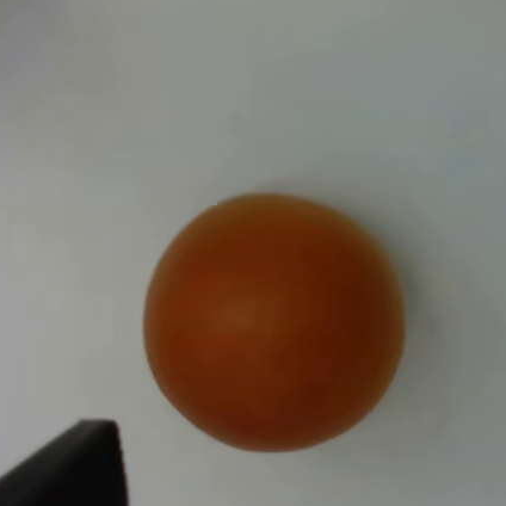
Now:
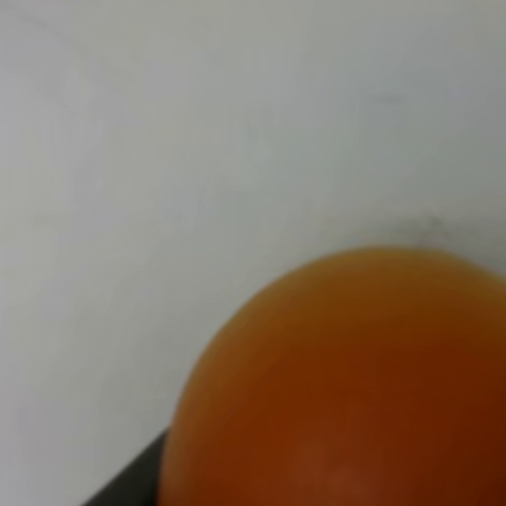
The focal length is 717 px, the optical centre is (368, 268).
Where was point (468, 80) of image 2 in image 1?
[270, 114]
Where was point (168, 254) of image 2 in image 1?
[128, 249]
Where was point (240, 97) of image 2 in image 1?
[148, 152]
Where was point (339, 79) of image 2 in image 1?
[200, 130]
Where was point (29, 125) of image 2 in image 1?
[34, 196]
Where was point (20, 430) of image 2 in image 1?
[66, 374]
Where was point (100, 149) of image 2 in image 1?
[77, 199]
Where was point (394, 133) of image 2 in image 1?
[238, 151]
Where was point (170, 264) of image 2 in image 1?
[130, 255]
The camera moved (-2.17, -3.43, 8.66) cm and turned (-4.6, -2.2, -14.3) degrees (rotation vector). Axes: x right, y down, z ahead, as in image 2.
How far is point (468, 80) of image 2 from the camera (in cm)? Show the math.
Same point in image 1: (270, 114)
Lens distortion: small
Corrected for the turn = (270, 114) rotated by (4.6, 2.2, 14.3) degrees = (345, 37)
Disparity in x = 345 - 468 = -123 px
Pixels from centre = 345 - 368 = -23 px
Depth = (focal length * move right - pixels from centre * move ahead) / disparity = (717 * (-2.17) - (-23) * 8.66) / (-123) = (-1555.89 - (-199.18)) / (-123) = -1356.71 / (-123) = 11.0 cm
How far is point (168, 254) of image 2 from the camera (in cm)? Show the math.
Same point in image 1: (128, 249)
Lens distortion: small
Corrected for the turn = (128, 249) rotated by (4.6, 2.2, 14.3) degrees = (175, 137)
Disparity in y = 137 - 254 = -117 px
Pixels from centre = 137 - 268 = -131 px
Depth = (focal length * move down - pixels from centre * move ahead) / disparity = (717 * (-3.43) - (-131) * 8.66) / (-117) = (-2459.31 - (-1134.46)) / (-117) = -1324.85 / (-117) = 11.3 cm
